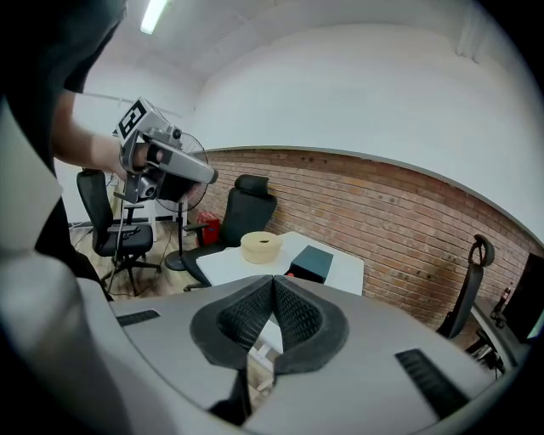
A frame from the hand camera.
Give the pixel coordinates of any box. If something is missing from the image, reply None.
(310, 262)
